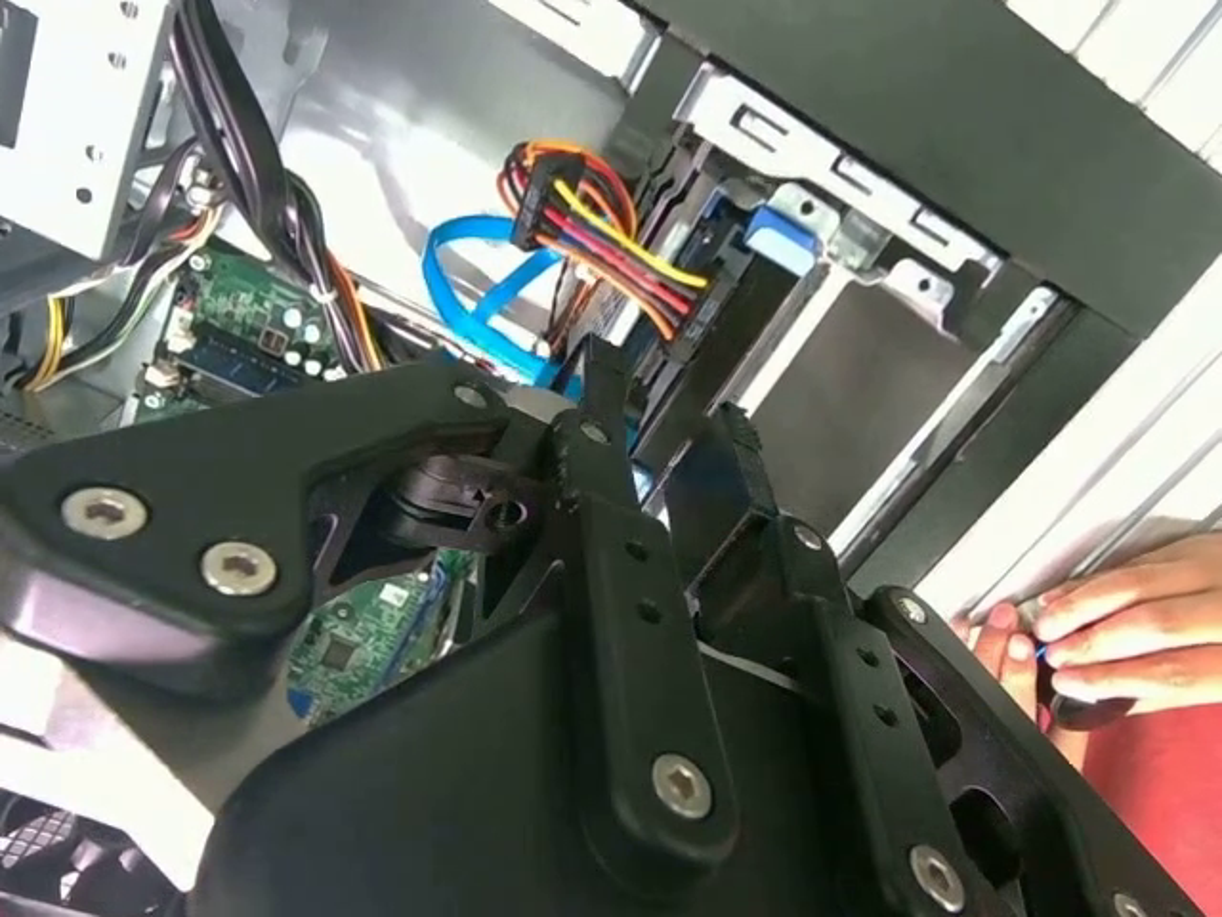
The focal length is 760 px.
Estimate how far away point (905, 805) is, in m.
0.07
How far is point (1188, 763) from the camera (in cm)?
55.9
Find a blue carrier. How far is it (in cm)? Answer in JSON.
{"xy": [779, 228], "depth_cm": 17.5}
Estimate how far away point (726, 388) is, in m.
0.20
